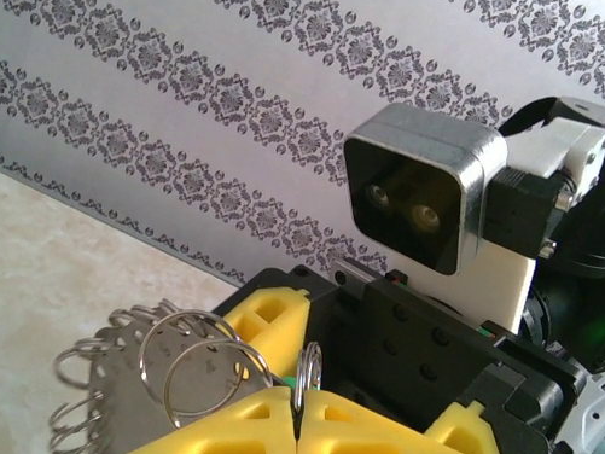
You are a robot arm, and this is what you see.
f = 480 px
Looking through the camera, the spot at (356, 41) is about 0.61 m away.
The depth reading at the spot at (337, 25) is 0.60 m.
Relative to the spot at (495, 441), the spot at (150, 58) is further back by 0.50 m.
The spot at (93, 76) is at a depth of 0.64 m.
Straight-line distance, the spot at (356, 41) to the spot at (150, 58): 0.27 m.
